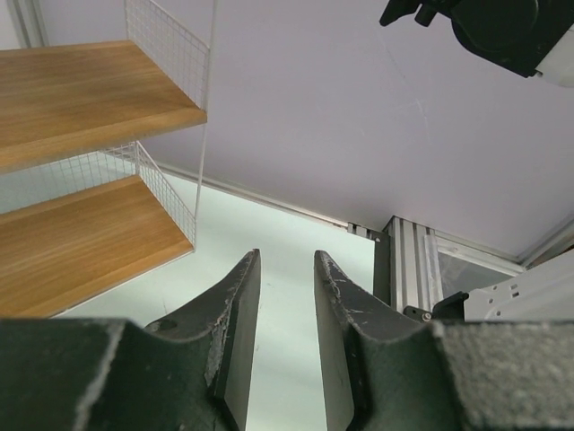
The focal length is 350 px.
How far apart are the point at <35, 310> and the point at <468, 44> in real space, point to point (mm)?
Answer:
Around 523 mm
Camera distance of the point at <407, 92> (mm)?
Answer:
Around 536 mm
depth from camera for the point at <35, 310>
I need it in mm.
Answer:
Around 428 mm
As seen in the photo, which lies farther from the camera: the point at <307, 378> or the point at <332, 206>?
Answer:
The point at <332, 206>
